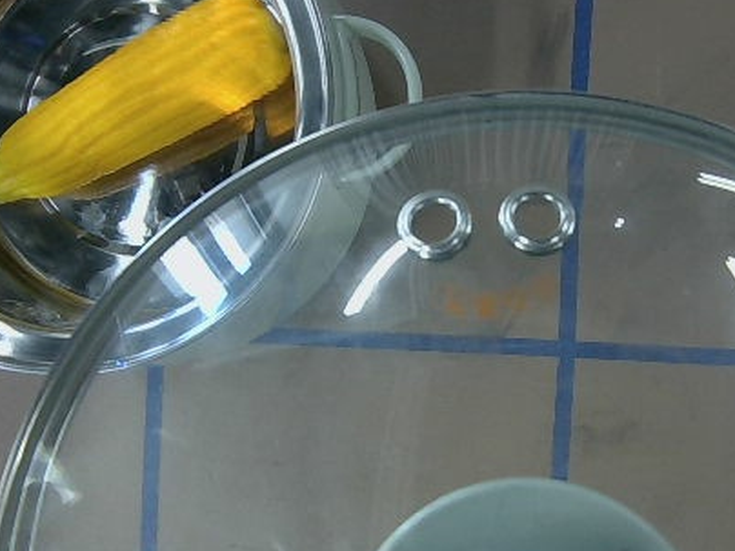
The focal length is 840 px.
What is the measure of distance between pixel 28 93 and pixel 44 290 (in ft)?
0.360

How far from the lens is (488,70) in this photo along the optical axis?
1.577ft

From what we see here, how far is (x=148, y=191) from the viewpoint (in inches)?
18.33

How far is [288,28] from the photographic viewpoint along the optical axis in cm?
36.7

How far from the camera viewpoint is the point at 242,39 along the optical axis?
41.1 centimetres

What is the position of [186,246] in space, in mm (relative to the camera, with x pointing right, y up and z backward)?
(-49, 8, -236)

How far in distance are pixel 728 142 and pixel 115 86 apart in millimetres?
308

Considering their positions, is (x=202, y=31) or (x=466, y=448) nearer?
(x=202, y=31)

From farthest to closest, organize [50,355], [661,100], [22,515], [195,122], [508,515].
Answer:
1. [661,100]
2. [195,122]
3. [50,355]
4. [22,515]
5. [508,515]

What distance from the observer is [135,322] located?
241 millimetres

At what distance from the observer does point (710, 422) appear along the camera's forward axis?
0.432 metres

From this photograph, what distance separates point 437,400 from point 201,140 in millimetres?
192

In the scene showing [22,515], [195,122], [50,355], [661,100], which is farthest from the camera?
[661,100]

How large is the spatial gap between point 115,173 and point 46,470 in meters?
0.250

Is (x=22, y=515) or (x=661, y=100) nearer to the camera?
(x=22, y=515)

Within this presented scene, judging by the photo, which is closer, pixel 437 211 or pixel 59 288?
pixel 437 211

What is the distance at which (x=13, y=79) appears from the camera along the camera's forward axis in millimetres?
471

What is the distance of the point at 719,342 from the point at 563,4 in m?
0.209

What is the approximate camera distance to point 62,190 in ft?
1.474

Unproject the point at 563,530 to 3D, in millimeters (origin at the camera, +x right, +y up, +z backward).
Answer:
(37, -48, -154)

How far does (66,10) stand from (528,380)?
12.48 inches

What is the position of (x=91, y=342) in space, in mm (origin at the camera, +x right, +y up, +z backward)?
(-73, -18, -233)

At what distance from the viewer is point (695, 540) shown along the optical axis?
43.3 cm
